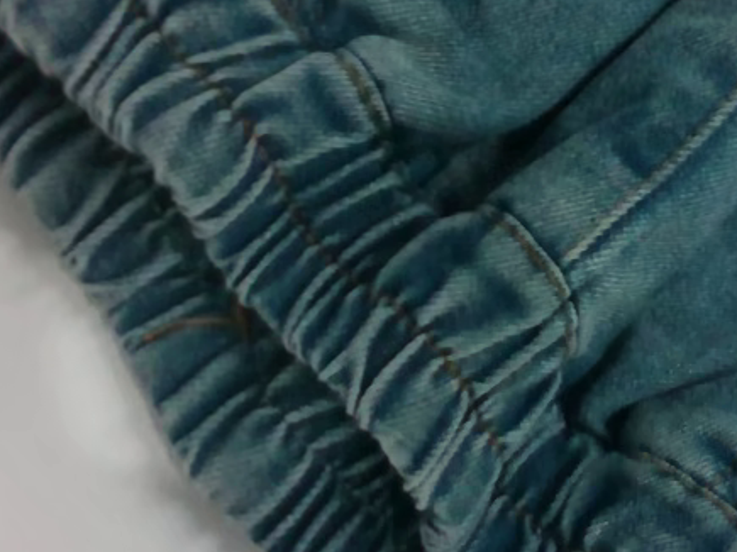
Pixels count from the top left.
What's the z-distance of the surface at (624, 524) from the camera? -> Maybe 20.0 cm.
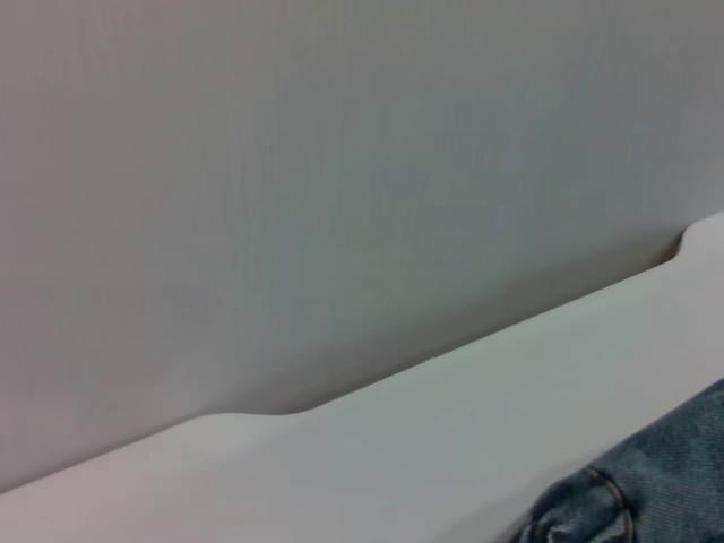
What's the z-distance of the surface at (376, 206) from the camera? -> Maybe 34.7 cm.
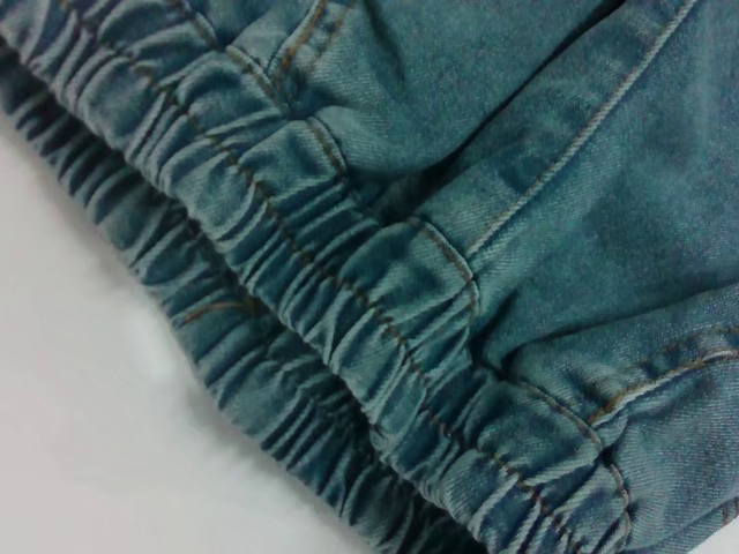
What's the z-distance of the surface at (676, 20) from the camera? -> Maybe 23.0 cm.
